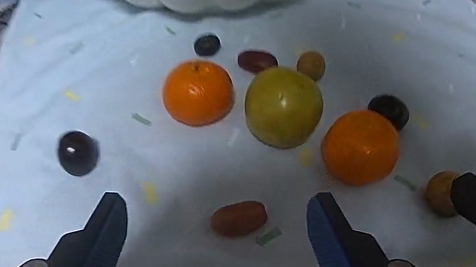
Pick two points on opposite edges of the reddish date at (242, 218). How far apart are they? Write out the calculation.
Real size ≈ 3.0 cm
Edges: (210, 226), (267, 213)
Apparent size = √((267 − 210)² + (226 − 213)²) = 58 px
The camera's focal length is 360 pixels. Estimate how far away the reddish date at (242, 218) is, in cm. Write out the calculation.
Distance from the camera = focal length × real size ÷ apparent size = 360 × 3.0 ÷ 58 = 18.6 cm
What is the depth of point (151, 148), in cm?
22.7
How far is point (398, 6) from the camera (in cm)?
35.1
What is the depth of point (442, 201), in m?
0.169
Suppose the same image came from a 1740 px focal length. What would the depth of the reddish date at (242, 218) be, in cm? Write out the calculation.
Distance from the camera = focal length × real size ÷ apparent size = 1740 × 3.0 ÷ 58 = 90.0 cm
